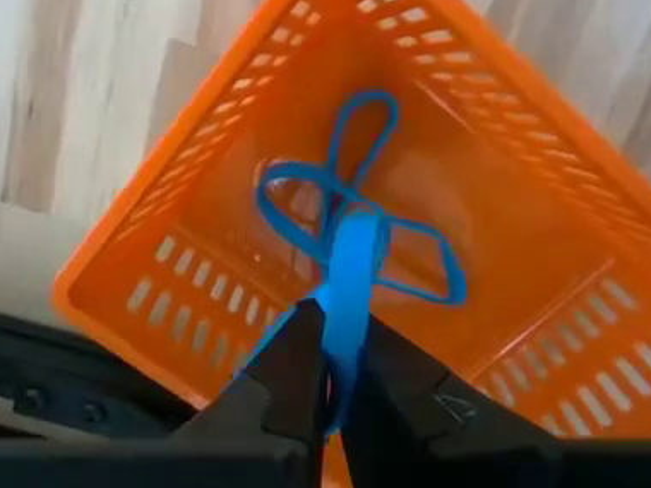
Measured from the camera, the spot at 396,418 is 6.6 cm away.
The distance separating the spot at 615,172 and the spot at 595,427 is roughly 8.6 cm.
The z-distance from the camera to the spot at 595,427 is 17.1 cm.
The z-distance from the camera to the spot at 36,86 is 16.5 cm.
